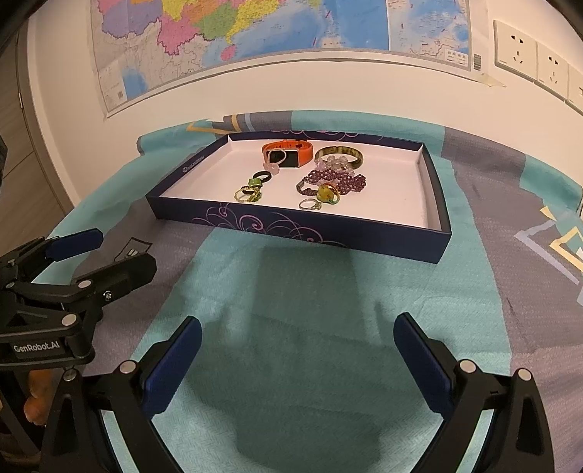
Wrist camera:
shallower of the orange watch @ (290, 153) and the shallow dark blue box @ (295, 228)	The shallow dark blue box
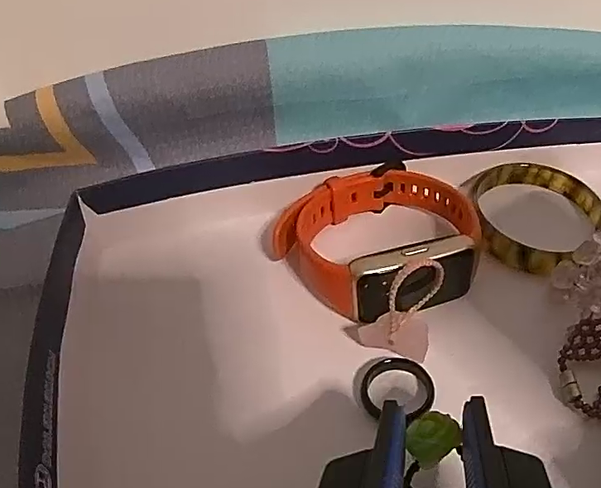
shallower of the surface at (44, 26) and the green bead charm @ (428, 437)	The green bead charm @ (428, 437)
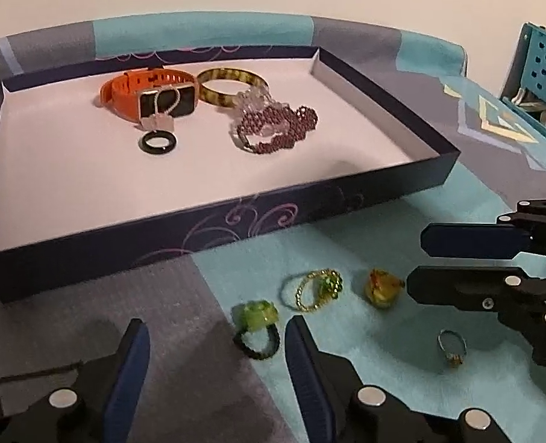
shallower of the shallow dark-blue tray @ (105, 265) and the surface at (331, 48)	The shallow dark-blue tray @ (105, 265)
